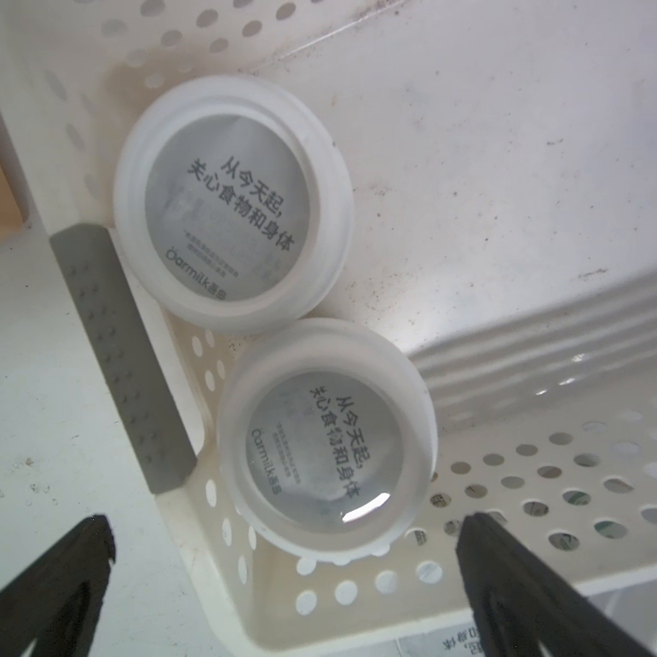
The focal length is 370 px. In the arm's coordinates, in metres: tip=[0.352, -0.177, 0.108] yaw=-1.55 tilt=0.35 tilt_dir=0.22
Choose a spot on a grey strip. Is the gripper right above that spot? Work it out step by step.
Grey strip: pixel (121, 364)
Going straight down, the gripper lands at: (292, 477)
Offset right in the image: about -0.050 m
Offset up in the image: about 0.037 m
Image right, in the arm's axes = (cos(yaw), sin(yaw)) = (cos(-1.55), sin(-1.55)) = (0.021, -1.000)
Image up, in the arm's axes = (-sin(yaw), cos(yaw)) = (1.000, 0.021)
Move = offset right * image right + offset up * image up = -0.050 * (0.021, -1.000) + 0.037 * (1.000, 0.021) = (0.036, 0.051) m
New position = tip + move = (0.352, -0.177) + (0.036, 0.051) = (0.388, -0.126) m
Length of the move = sqrt(0.036^2 + 0.051^2) = 0.062 m
Lined up (within 0.02 m)? 0.062 >= 0.02, so no
